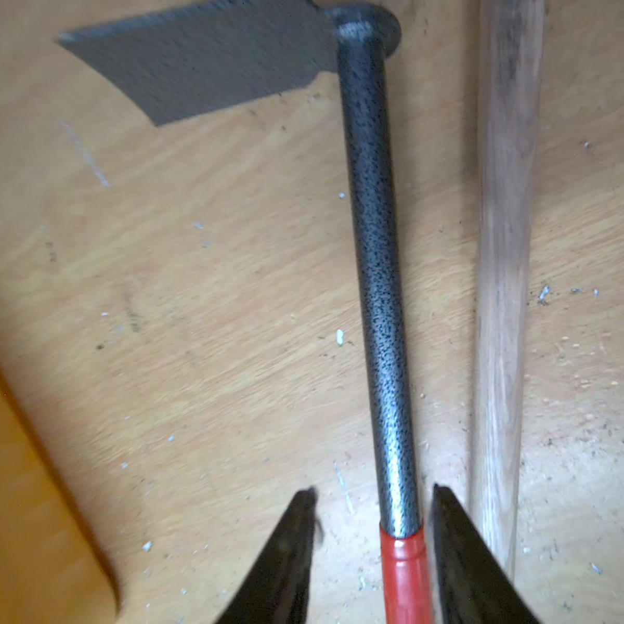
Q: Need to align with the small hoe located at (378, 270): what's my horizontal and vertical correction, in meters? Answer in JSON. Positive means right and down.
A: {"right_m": 0.005, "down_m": -0.029}
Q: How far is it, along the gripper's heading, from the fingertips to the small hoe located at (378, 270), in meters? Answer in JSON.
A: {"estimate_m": 0.093}
